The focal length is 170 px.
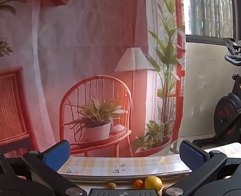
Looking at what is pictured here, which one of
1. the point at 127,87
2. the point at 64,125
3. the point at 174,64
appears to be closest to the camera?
the point at 64,125

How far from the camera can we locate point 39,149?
27.34 inches

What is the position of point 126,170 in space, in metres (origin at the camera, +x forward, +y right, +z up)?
(0.613, 0.021, -0.279)

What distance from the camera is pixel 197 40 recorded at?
1496 millimetres

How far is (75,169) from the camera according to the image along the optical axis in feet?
2.029

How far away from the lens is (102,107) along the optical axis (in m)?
0.839

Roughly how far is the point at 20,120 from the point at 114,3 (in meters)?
0.682

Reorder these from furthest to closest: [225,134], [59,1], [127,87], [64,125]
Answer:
[225,134] → [127,87] → [64,125] → [59,1]

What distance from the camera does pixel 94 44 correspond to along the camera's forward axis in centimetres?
73.6

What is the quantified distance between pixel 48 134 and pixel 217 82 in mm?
1594

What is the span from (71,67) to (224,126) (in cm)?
136.5

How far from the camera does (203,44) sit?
57.31 inches

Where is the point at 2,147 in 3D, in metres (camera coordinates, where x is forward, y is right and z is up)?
(0.582, -0.510, -0.210)

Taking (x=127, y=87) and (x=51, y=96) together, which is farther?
(x=127, y=87)

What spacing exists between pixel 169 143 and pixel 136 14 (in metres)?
0.947

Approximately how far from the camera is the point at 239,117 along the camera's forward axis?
3.710 feet

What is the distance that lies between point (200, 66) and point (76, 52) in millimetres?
1262

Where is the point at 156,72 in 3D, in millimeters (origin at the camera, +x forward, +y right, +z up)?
(1003, 213, 152)

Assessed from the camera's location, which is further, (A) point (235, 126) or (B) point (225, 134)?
(B) point (225, 134)

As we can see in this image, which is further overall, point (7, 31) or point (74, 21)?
point (74, 21)

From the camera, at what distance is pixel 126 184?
0.531 metres

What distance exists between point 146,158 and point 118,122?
0.972 feet

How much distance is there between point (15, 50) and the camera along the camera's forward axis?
548 mm
